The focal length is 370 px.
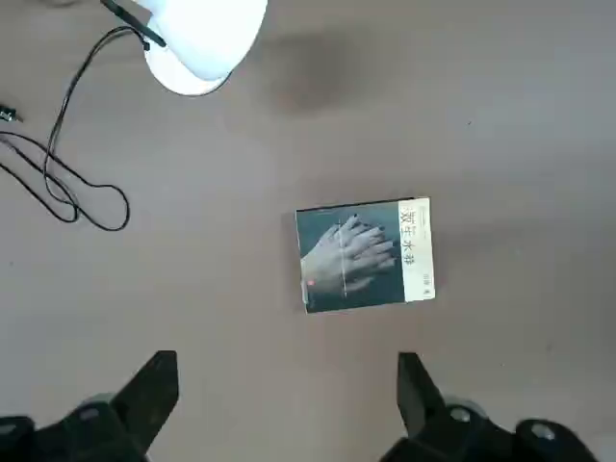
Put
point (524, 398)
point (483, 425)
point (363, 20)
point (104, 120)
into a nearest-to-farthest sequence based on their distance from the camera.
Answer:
point (483, 425) < point (363, 20) < point (104, 120) < point (524, 398)

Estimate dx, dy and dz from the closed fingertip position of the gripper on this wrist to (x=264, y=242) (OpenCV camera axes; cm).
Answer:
(-6.7, -4.1, 46.0)

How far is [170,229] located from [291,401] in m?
0.364

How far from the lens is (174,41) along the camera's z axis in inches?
12.17

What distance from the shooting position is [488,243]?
60.3cm

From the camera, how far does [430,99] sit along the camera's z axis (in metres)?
0.571

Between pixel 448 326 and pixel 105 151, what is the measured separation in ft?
2.081

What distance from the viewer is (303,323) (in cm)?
63.6

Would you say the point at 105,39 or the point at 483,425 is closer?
the point at 483,425

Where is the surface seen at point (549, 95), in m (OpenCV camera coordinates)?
(0.365, -0.215, 0.564)

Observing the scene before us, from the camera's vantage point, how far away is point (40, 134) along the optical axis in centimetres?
59.7

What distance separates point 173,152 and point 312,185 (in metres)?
0.228

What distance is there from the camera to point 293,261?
621 millimetres

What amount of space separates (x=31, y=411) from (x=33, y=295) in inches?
8.69

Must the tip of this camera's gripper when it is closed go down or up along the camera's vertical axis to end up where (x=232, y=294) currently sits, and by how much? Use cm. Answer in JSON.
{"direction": "down", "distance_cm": 4.7}

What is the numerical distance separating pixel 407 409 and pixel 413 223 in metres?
0.487

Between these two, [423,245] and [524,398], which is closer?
[423,245]

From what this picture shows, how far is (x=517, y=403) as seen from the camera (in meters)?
0.643

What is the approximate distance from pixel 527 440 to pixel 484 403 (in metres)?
0.660

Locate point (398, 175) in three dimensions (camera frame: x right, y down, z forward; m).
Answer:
(0.142, -0.096, 0.593)

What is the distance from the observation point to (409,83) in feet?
1.863

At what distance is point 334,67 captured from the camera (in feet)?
1.864

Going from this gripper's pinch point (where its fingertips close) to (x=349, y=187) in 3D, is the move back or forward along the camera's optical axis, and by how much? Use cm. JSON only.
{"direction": "forward", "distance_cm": 44.2}

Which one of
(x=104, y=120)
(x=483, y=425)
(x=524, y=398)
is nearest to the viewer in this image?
(x=483, y=425)

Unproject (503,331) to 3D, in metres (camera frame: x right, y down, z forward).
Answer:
(0.327, 0.160, 0.625)

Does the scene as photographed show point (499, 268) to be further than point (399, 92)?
Yes

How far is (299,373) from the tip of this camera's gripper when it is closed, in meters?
0.527
